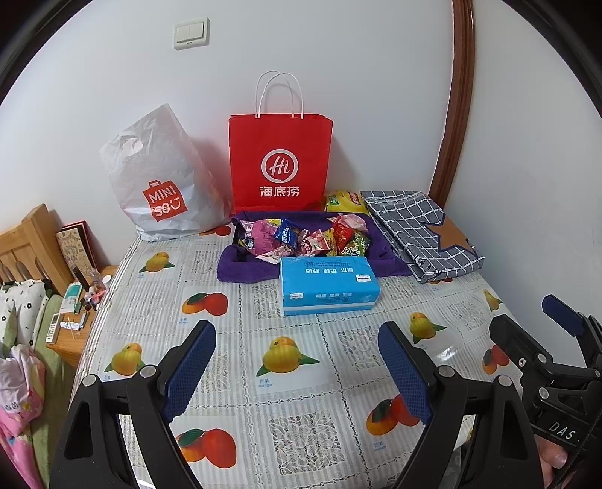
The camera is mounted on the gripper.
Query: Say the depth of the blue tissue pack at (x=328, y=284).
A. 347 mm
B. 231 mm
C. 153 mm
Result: A
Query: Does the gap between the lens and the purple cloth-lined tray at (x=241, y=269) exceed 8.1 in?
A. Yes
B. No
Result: A
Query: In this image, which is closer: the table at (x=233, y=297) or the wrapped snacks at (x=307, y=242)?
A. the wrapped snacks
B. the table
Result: B
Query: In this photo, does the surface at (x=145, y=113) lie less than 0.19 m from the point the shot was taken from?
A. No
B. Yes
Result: A
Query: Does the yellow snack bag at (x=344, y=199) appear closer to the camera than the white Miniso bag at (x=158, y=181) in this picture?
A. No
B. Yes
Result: A
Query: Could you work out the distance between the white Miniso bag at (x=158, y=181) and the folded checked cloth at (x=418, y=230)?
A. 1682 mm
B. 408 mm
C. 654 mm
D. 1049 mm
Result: C
